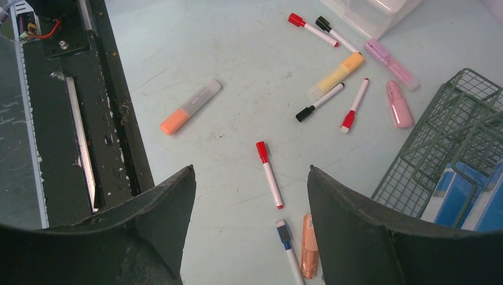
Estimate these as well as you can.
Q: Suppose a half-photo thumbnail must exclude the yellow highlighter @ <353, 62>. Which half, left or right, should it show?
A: left
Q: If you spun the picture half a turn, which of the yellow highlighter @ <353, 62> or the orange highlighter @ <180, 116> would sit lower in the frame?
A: the yellow highlighter
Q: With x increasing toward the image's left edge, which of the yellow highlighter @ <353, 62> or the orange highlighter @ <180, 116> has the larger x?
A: the orange highlighter
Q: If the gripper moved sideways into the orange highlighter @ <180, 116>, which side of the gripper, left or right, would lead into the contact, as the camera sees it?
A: left
